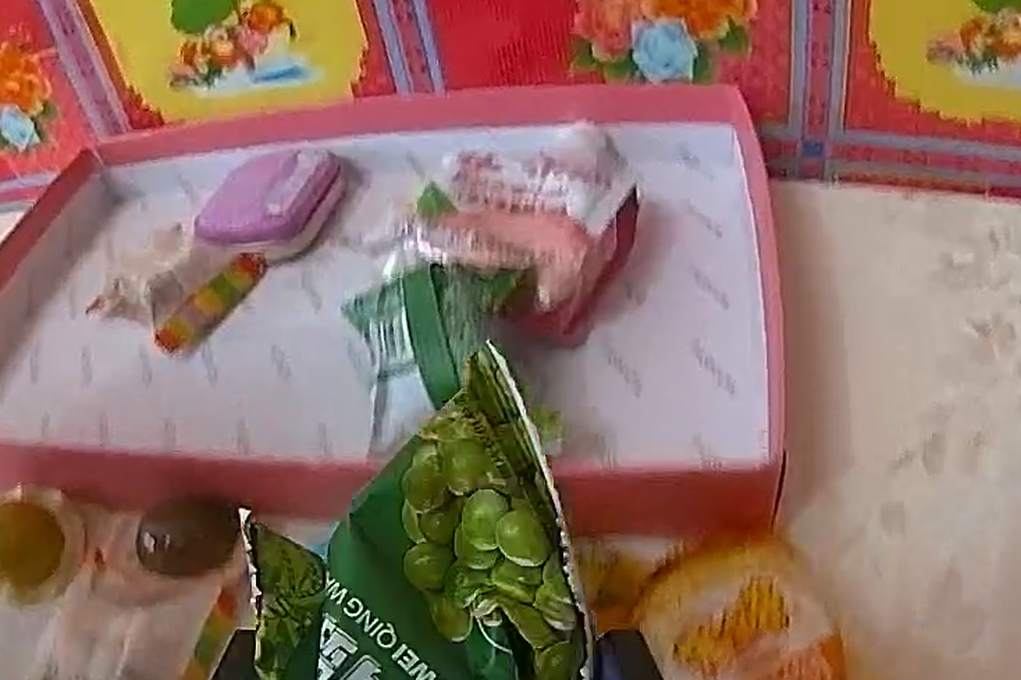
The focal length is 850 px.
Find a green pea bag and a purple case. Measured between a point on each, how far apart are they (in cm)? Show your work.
Green pea bag: at (422, 655), depth ≈ 10.3 cm
Purple case: at (274, 203), depth ≈ 30.2 cm
Gap in the image plane ≈ 12.6 cm
Depth gap = 30.2 − 10.3 = 19.9 cm
Total distance = √(gap in the image plane² + depth gap²) = √(12.6² + 19.9²) = 23.6 cm
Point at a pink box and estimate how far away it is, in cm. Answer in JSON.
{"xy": [20, 392], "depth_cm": 29.0}
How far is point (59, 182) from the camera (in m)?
0.336
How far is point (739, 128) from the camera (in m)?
0.274
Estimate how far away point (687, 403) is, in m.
0.227
